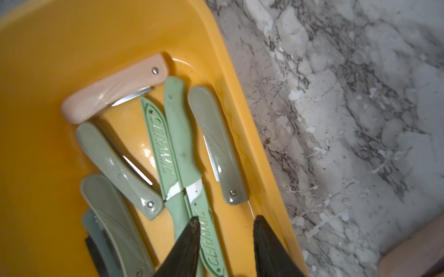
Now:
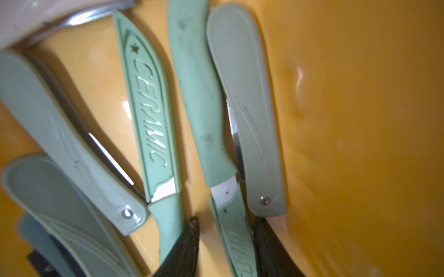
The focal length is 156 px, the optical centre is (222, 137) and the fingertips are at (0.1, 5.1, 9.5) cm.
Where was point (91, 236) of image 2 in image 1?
[122, 227]
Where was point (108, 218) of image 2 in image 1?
[138, 209]
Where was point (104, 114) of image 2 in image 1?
[135, 147]
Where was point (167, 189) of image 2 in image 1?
[175, 189]
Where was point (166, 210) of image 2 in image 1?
[176, 203]
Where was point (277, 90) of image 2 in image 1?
[226, 123]
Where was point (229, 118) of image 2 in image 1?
[203, 142]
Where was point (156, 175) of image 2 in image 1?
[168, 180]
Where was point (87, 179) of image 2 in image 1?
[125, 185]
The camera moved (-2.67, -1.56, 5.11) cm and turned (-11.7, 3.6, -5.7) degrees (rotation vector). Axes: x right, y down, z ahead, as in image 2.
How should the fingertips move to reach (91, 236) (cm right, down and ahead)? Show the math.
In image 1: (122, 227)
Lens distortion: small
With the camera's turn undone = (122, 227) rotated by (11.7, -3.6, 5.7) degrees = (110, 181)
Parallax in y = 181 - 236 = -55 px
Pixels from centre = 181 - 137 = 44 px
Depth = (focal length * move down - pixels from centre * move ahead) / parallax = (156 * (-1.56) - 44 * 5.11) / (-55) = (-243.36 - 224.84) / (-55) = -468.2 / (-55) = 8.5 cm
Right of the camera: about -7.2 cm
Down from the camera: about 5.0 cm
Offset = (right, down, depth) - fingertips = (-7.2, 5.0, 8.5) - (0.1, 5.1, 9.5) = (-7.3, -0.1, -1.0) cm
Would closing now pinch that exact spot? no
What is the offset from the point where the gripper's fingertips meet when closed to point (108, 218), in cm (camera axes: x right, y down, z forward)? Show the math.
In image 1: (138, 209)
Lens distortion: small
With the camera's turn undone = (138, 209) rotated by (11.7, -3.6, 5.7) degrees = (126, 166)
Parallax in y = 166 - 218 = -52 px
Pixels from centre = 166 - 137 = 29 px
Depth = (focal length * move down - pixels from centre * move ahead) / parallax = (156 * (-1.56) - 29 * 5.11) / (-52) = (-243.36 - 148.19) / (-52) = -391.55 / (-52) = 7.5 cm
Right of the camera: about -5.5 cm
Down from the camera: about 3.7 cm
Offset = (right, down, depth) - fingertips = (-5.5, 3.7, 7.5) - (0.1, 5.1, 9.5) = (-5.6, -1.4, -2.0) cm
Would closing now pinch that exact spot? no
